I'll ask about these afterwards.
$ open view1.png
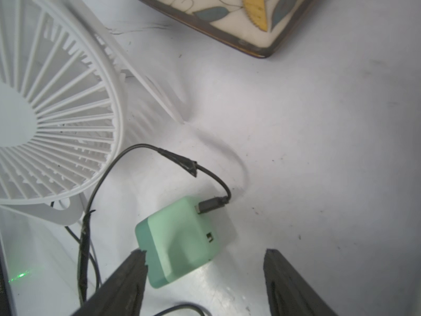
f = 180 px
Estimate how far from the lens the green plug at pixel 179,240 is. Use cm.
11 cm

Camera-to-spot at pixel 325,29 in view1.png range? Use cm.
12 cm

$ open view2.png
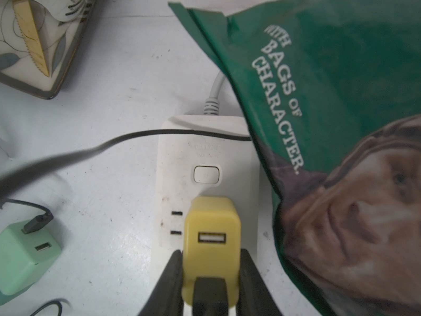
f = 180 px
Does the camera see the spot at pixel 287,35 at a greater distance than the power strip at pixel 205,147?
no

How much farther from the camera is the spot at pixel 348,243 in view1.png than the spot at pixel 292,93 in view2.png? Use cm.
3 cm

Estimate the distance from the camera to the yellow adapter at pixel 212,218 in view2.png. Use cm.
8 cm

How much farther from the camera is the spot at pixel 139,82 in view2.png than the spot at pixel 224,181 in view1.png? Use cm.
3 cm

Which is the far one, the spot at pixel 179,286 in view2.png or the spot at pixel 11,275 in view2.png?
the spot at pixel 11,275 in view2.png

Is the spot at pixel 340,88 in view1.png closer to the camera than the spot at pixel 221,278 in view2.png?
no

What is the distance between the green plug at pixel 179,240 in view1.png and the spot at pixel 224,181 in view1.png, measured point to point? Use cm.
5 cm

